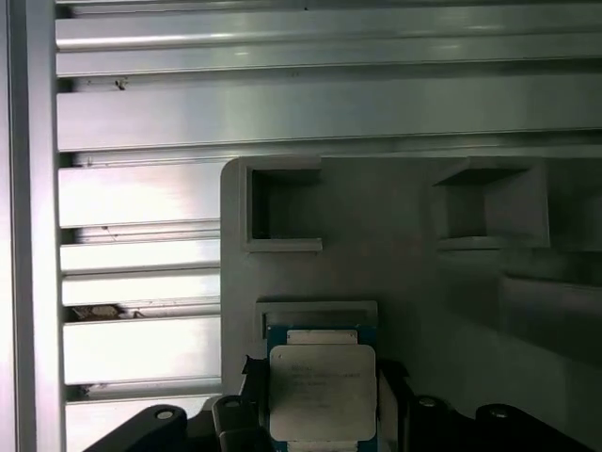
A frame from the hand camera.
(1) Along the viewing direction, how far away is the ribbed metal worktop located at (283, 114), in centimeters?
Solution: Roughly 19.6 cm.
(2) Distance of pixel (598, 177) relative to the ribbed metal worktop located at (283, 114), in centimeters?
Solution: Around 16.9 cm, point to point.
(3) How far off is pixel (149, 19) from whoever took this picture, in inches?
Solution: Estimated at 7.7 in.
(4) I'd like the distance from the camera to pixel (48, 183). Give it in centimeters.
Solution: 19.0 cm from the camera.
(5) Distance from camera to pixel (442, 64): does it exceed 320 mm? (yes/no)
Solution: No
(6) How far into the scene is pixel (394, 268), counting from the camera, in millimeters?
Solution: Estimated at 187 mm.
